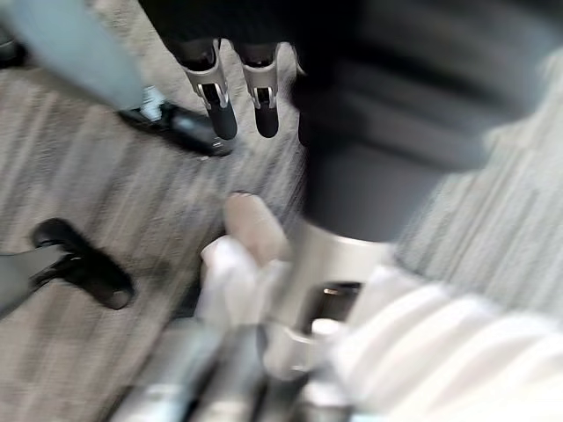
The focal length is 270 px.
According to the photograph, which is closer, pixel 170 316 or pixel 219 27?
pixel 219 27

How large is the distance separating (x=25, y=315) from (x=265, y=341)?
2.152 feet

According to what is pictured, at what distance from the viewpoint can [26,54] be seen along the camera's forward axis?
205mm

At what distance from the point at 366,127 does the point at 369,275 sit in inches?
1.59

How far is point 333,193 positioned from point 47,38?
0.912 feet

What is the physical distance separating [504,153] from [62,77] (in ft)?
2.743

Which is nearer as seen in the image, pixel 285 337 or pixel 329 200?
pixel 329 200

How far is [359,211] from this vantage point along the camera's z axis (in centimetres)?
6.5

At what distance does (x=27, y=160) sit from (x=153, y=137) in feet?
0.718

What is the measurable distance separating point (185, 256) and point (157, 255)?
53 millimetres

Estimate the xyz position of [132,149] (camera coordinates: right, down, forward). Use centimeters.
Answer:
(-29.6, -13.1, 50.4)

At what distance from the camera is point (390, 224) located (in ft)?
0.219

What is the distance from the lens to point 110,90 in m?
0.302

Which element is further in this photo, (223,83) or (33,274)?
(33,274)

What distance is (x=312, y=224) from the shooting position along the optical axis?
0.071 metres

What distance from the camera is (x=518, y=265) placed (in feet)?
2.282

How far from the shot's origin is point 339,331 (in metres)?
0.088

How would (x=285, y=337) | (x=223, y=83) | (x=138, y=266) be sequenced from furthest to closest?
1. (x=138, y=266)
2. (x=223, y=83)
3. (x=285, y=337)

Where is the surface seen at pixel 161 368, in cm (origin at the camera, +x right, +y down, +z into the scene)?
(-5.3, 6.2, 11.0)

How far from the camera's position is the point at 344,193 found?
2.53 inches

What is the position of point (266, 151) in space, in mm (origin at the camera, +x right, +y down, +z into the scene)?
(-46, -140, 551)

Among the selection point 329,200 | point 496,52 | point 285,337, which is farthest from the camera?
point 285,337

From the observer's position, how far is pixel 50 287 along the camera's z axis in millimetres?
506
